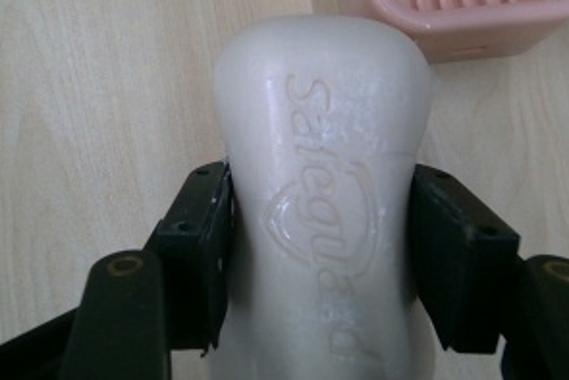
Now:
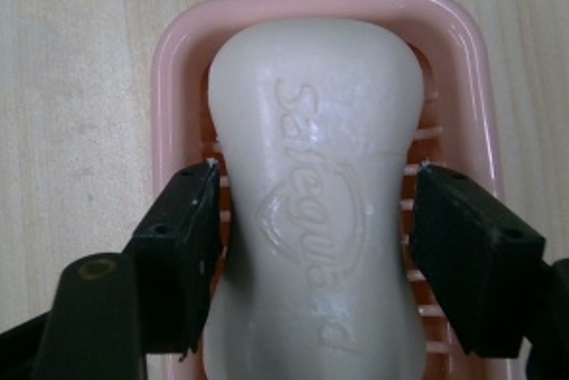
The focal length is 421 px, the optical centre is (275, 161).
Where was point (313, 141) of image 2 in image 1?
moved
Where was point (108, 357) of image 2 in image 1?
on the gripper
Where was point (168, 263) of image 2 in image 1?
on the gripper
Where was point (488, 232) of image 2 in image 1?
on the gripper
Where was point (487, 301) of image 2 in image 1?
on the gripper
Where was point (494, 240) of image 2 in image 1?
on the gripper
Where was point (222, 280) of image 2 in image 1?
on the gripper
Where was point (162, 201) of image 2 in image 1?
on the gripper
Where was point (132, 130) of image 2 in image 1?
out of view
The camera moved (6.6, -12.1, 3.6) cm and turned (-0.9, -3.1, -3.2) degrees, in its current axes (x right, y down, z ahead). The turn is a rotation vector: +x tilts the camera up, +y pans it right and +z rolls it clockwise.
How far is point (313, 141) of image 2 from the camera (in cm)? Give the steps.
Match in image 1: it moved, so can't triangulate
Estimated depth ≈ 7.5 cm
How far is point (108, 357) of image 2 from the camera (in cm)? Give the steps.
Match in image 1: it moves with the camera, so can't triangulate
Estimated depth ≈ 4.9 cm
